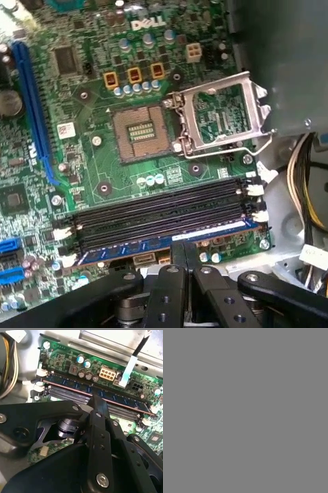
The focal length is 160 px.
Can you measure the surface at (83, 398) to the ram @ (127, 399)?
5.7 cm or so.
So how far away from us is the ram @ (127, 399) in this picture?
I'd estimate 19.5 cm.
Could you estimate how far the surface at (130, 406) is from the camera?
Looks like 18.0 cm.
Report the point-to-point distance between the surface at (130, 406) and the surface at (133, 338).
Just about 8.4 cm.
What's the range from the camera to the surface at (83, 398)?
Somewhere near 19.7 cm.
